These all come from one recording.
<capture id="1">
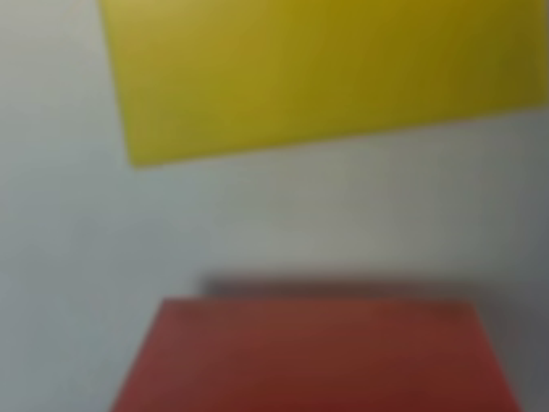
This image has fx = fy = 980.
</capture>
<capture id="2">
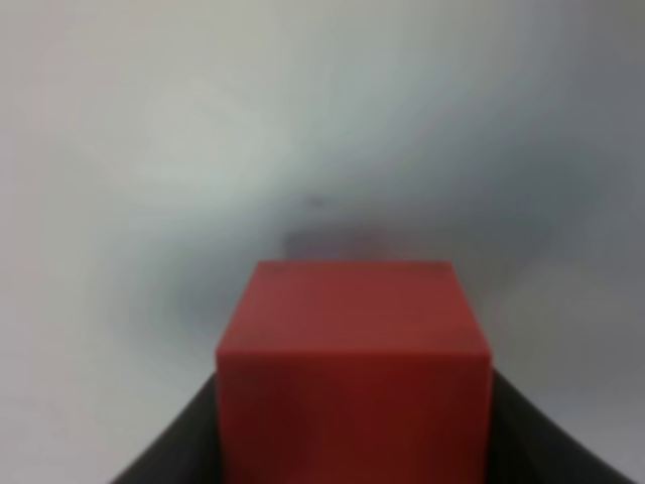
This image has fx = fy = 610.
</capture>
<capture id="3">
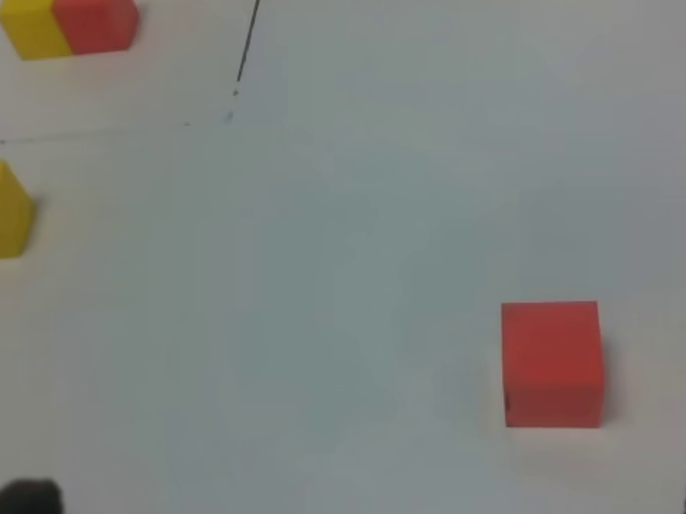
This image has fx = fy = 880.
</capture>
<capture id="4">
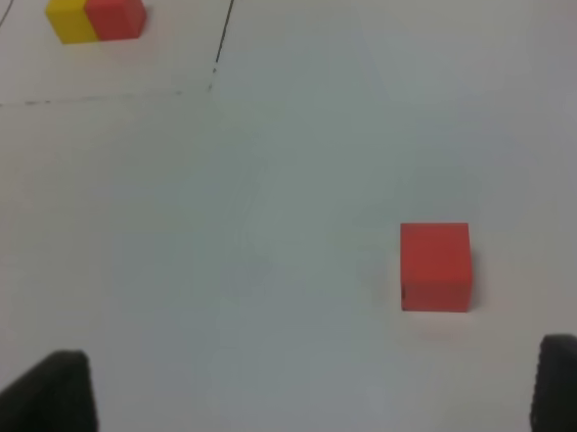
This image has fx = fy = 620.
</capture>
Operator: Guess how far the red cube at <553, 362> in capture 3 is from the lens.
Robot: Roughly 0.352 m.
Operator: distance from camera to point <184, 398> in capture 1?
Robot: Roughly 0.109 m.
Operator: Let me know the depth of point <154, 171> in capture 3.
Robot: Roughly 0.512 m.
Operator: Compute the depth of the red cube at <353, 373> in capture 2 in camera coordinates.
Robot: Roughly 0.100 m.
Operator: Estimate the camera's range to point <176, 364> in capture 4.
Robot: Roughly 0.373 m.
